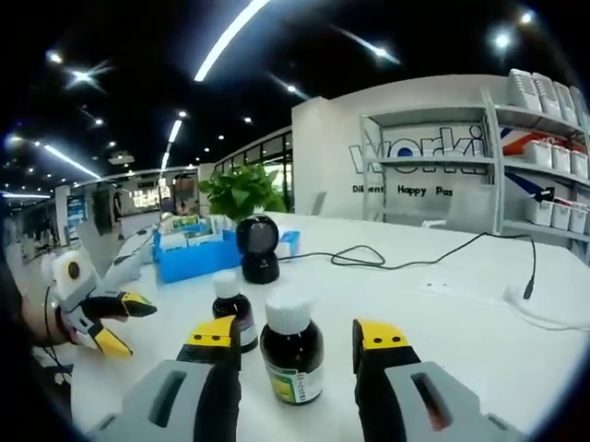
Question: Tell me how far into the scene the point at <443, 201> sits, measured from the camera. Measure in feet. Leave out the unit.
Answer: 6.2

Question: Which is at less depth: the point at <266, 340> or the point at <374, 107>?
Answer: point at <266, 340>

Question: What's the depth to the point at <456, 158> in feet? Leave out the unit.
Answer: 4.6

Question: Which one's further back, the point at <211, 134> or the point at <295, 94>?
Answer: point at <211, 134>

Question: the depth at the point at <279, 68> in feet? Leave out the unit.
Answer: 6.9

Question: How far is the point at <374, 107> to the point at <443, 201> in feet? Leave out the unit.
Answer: 5.3

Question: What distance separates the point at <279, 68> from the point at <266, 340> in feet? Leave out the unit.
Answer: 10.2

